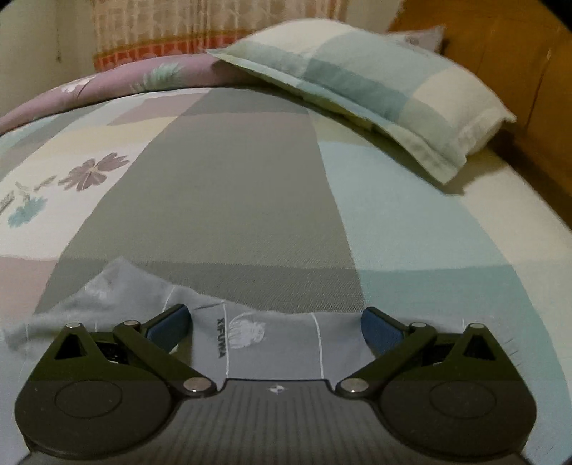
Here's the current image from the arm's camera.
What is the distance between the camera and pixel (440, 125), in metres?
0.263 metres
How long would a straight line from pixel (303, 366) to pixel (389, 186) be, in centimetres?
22.2 centimetres
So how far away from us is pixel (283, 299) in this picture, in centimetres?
15.8 centimetres
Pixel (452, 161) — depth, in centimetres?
26.1 centimetres
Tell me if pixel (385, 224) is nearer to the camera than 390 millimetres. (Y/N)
Y
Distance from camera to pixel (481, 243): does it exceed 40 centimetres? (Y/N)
N
